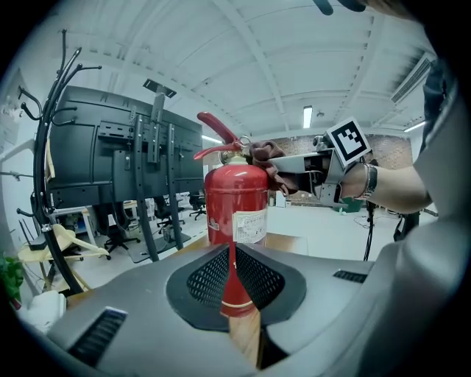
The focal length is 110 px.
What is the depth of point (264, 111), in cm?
272.5
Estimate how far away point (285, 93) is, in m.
1.93
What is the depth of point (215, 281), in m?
0.07
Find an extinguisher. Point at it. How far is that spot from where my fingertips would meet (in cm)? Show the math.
Where the fingertips would meet: pixel (239, 235), depth ≈ 11.0 cm
Extinguisher: pixel (235, 214), depth ≈ 16.8 cm
Forward = object depth − fingertip depth = 16.8 − 11.0 = 5.8 cm
Right of the fingertips ≈ -0.2 cm
Down from the fingertips ≈ -0.6 cm
Distance = √(forward² + right² + down²) = √(5.8² + (-0.2)² + (-0.6)²) = 5.8 cm
